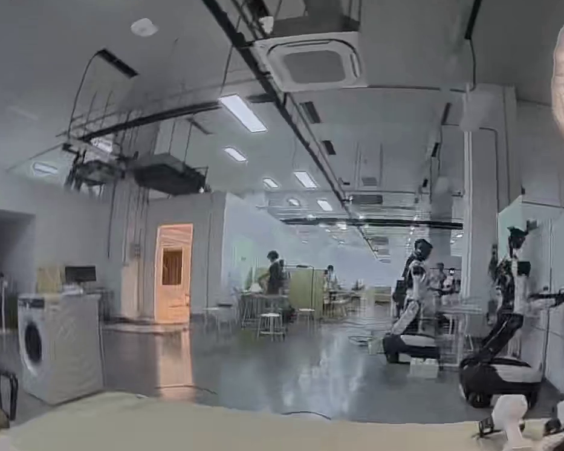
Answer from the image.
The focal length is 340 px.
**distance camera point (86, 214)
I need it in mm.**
7354

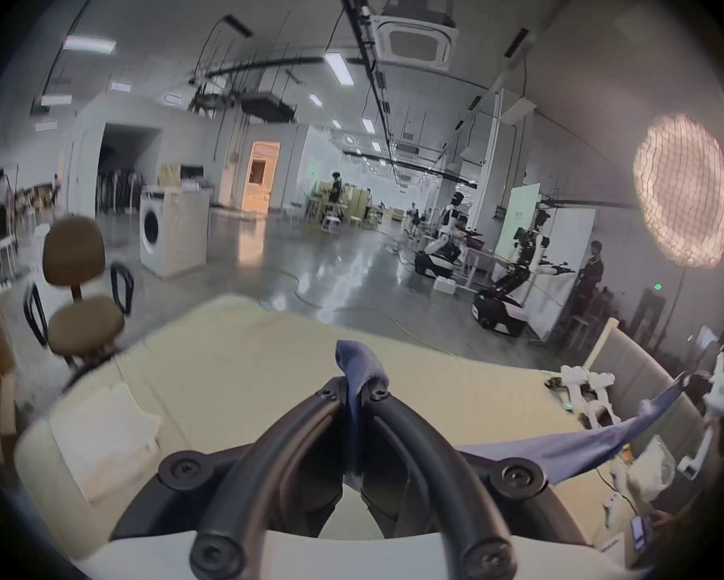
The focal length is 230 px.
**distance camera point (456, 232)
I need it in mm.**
3540

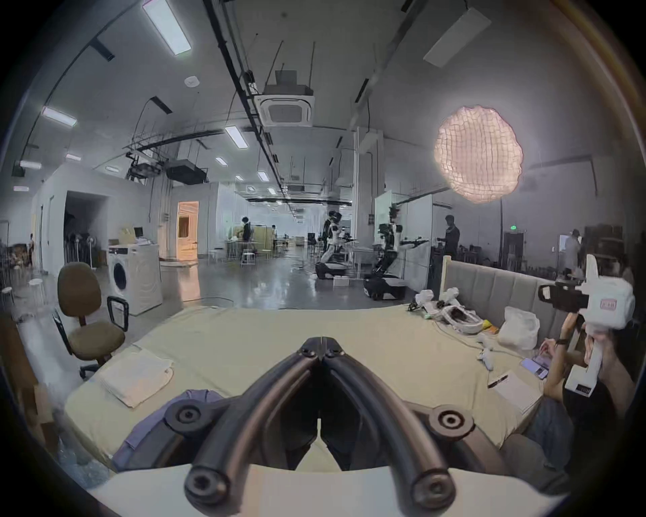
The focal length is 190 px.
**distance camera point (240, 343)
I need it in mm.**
754

